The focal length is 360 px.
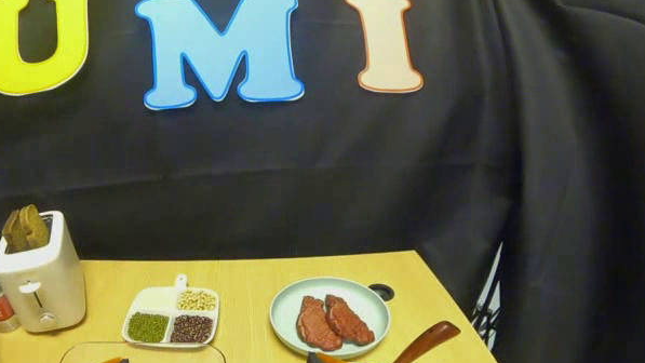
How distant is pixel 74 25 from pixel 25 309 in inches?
26.10

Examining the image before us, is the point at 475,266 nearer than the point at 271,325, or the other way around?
the point at 271,325

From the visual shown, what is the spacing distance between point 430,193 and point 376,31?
47.3 cm

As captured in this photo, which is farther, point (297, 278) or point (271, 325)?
point (297, 278)

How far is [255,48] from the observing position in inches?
28.01

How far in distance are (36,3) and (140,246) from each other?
0.739m

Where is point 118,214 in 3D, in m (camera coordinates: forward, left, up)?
(0.713, 0.471, -0.081)

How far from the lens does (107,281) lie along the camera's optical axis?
23.03 inches

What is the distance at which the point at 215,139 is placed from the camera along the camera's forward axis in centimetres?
73.8

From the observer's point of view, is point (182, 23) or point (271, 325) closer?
point (271, 325)

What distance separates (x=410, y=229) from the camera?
36.73 inches

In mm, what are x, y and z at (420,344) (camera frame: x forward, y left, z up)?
(304, -108, -172)

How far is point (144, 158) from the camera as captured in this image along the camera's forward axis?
699 mm

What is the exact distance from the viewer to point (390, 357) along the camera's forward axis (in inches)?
19.01

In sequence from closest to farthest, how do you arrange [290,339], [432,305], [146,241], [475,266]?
[290,339]
[432,305]
[146,241]
[475,266]

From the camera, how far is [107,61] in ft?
2.002

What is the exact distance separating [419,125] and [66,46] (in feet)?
2.759

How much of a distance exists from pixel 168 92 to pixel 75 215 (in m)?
0.405

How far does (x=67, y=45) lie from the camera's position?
1.824ft

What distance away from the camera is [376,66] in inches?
31.25

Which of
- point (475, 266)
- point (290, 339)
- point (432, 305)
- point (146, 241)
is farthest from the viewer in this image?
point (475, 266)

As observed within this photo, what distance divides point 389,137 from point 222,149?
0.398 m

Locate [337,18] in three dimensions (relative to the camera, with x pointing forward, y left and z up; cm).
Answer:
(74.3, -6.3, 42.5)
